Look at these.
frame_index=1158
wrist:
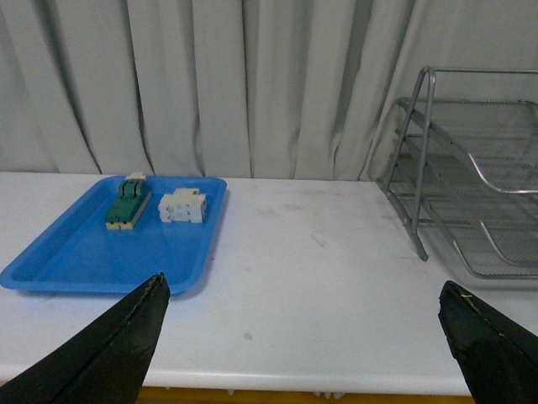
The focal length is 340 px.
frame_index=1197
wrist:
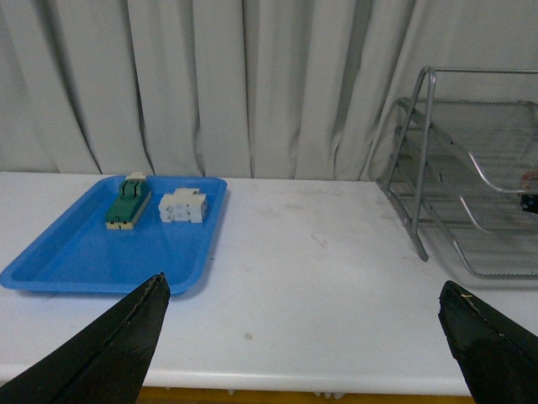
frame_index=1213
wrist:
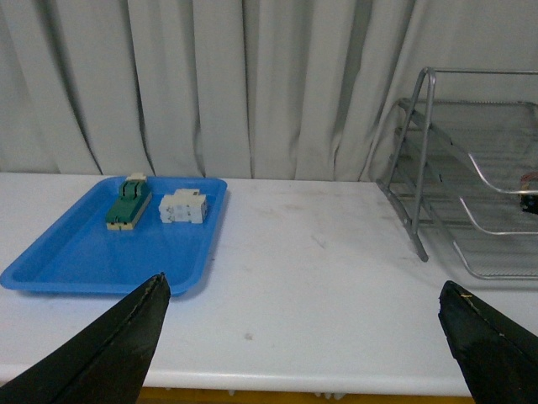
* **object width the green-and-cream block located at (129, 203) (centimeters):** 5
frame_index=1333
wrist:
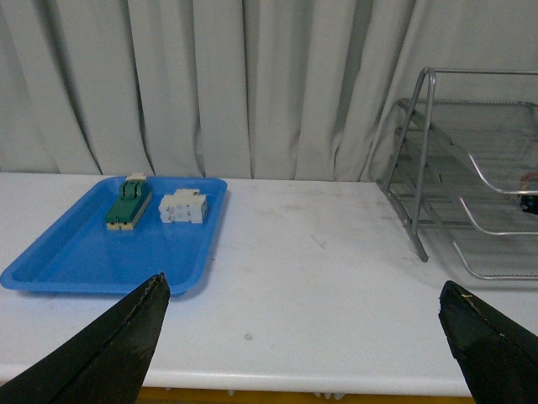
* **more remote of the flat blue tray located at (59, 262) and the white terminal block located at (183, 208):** white terminal block
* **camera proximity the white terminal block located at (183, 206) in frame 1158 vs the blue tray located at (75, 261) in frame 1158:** blue tray
